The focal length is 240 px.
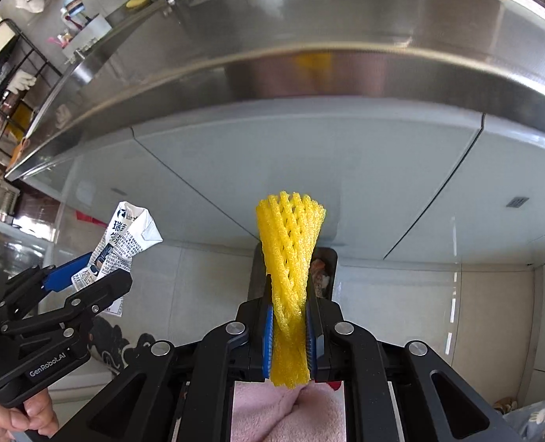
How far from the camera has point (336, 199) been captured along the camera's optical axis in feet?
1.13

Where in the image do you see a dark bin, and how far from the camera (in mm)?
(323, 268), 619 mm

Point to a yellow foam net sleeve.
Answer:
(289, 248)

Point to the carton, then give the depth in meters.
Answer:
[123, 240], 0.159 meters

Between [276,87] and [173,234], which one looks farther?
[173,234]

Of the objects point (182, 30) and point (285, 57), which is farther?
point (182, 30)

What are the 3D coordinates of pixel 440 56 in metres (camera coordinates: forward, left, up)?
(0.084, -0.090, 0.091)

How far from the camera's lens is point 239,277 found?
35.78 inches

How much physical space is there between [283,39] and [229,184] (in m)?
0.25

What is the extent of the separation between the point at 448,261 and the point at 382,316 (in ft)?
0.98

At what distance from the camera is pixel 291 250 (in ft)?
0.37

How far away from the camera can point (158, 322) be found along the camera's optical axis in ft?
3.16

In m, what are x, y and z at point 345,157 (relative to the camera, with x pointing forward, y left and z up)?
(0.235, -0.075, 0.066)

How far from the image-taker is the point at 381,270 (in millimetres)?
777

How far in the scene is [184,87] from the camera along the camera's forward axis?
14.2 centimetres

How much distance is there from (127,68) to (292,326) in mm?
273

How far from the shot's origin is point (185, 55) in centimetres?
14.4

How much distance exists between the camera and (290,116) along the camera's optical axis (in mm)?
189

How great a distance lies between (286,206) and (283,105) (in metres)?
0.10

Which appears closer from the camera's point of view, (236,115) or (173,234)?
(236,115)
